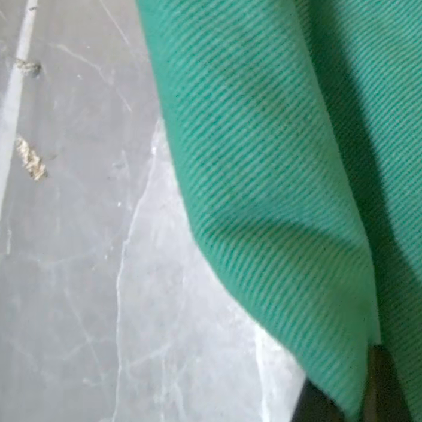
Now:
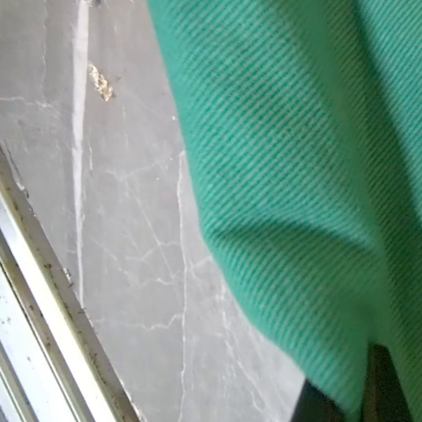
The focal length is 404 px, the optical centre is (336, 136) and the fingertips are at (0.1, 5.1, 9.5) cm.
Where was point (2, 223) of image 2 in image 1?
out of view
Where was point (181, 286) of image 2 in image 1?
[113, 387]
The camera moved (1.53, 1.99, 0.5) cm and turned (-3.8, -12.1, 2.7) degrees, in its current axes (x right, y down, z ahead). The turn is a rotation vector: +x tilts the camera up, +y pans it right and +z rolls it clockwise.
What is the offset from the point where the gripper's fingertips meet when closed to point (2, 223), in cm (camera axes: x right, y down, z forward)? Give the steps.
Same point in image 1: out of view, so can't triangulate
Estimated depth ≈ 16.9 cm
Right of the camera ≈ -14.1 cm
Down from the camera ≈ 3.4 cm
From the fingertips = (right, down, depth) − fingertips = (-14.1, 3.4, 16.9) − (0.1, 5.1, 9.5) = (-14.2, -1.7, 7.4) cm
Between the fingers? no
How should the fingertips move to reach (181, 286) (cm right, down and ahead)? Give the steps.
Same point in image 1: (113, 387)
Lens distortion: small, but non-square pixels can throw off triangulation
Estimated depth ≈ 14.4 cm
Right of the camera ≈ -5.6 cm
Down from the camera ≈ 5.0 cm
From the fingertips = (right, down, depth) − fingertips = (-5.6, 5.0, 14.4) − (0.1, 5.1, 9.5) = (-5.7, -0.1, 4.9) cm
Between the fingers? no
